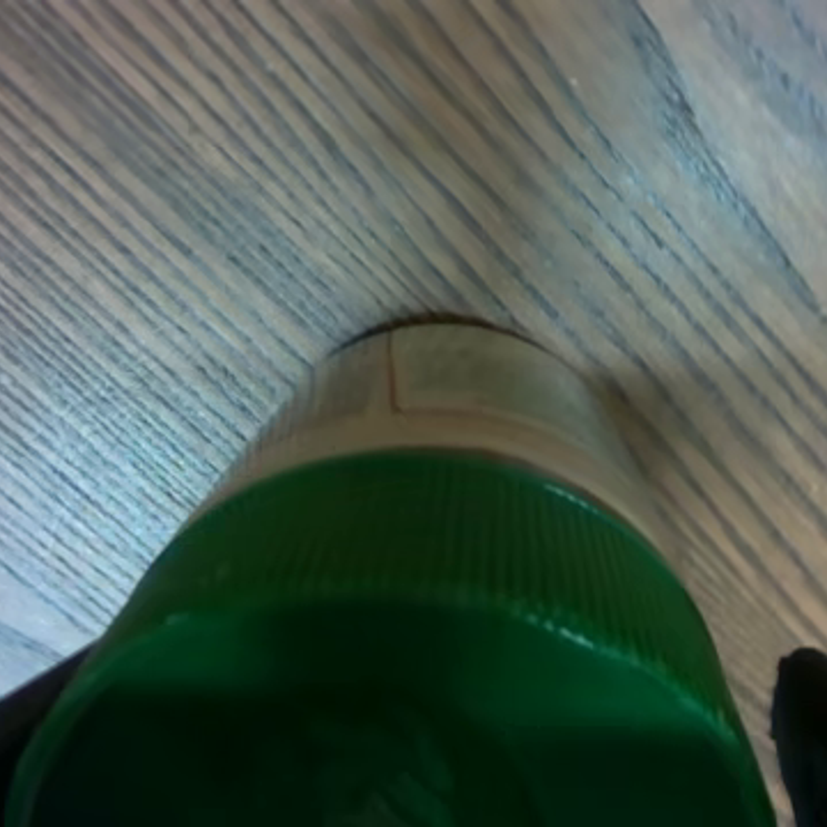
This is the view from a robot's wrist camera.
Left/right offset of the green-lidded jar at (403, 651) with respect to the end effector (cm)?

Roughly 0.5 centimeters to the left for the green-lidded jar at (403, 651).

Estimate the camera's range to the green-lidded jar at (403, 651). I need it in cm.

5.9 centimeters, roughly.

